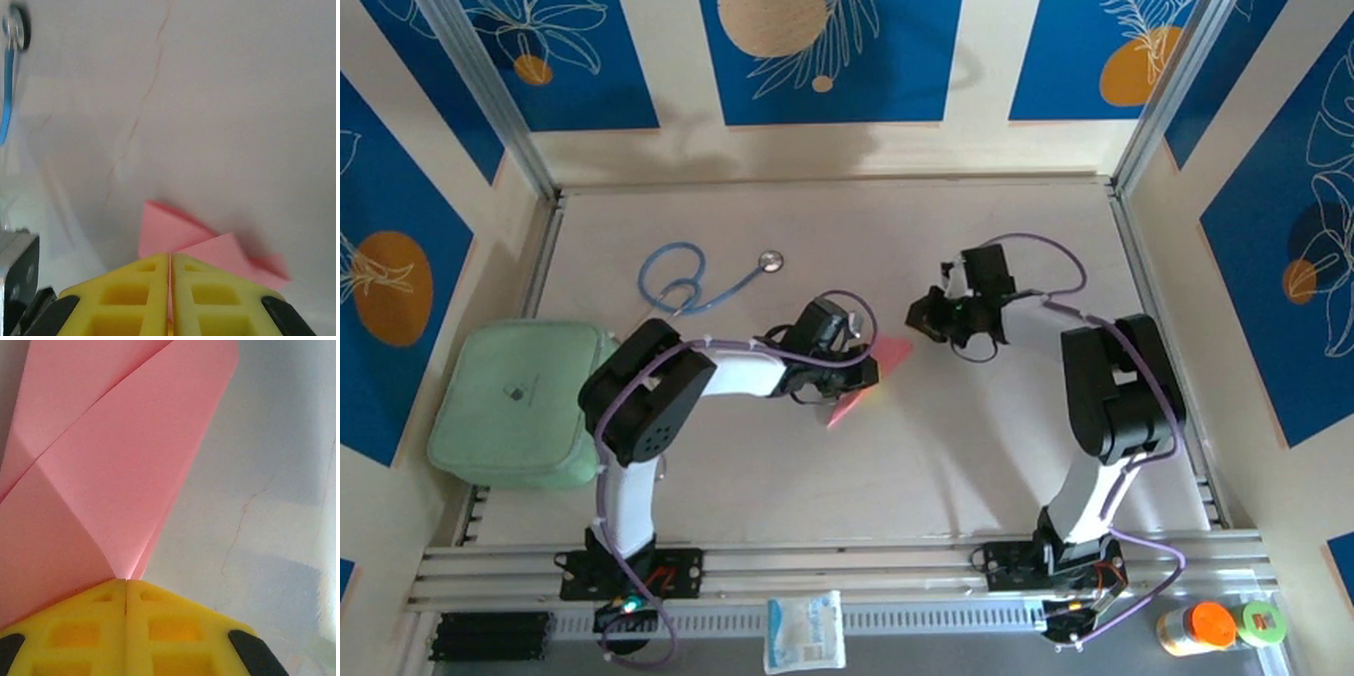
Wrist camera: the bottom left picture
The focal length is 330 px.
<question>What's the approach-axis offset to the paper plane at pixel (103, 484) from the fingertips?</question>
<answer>~1.0 centimeters</answer>
